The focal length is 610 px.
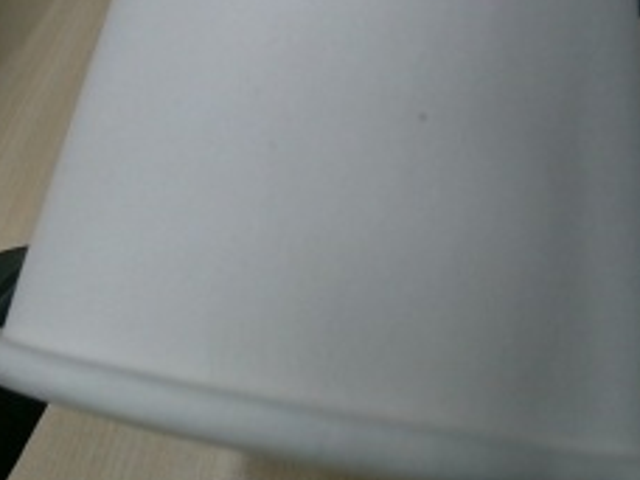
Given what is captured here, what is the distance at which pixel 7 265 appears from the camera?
79mm

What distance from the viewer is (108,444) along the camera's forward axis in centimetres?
14.9

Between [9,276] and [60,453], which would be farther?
[60,453]

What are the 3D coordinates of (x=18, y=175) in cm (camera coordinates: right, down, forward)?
(-10.2, -2.2, 19.4)

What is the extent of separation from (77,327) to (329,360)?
0.085 ft

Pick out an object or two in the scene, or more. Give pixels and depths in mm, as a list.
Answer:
- cup [352, 175]: 56 mm

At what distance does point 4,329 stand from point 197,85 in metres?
0.036

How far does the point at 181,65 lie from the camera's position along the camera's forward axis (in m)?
0.061

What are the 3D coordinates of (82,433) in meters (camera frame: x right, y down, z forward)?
(-0.061, 0.050, 0.151)

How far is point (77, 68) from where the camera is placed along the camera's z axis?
20.9cm

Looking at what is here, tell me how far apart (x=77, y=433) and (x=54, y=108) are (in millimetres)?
113

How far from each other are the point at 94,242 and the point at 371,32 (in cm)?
3.5

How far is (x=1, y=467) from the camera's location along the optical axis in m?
0.074

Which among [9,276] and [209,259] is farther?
[9,276]

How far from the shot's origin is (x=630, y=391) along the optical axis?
0.064 m

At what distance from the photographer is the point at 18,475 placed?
15.0 centimetres

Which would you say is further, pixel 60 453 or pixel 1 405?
pixel 60 453

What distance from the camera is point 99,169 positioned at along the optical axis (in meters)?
0.063
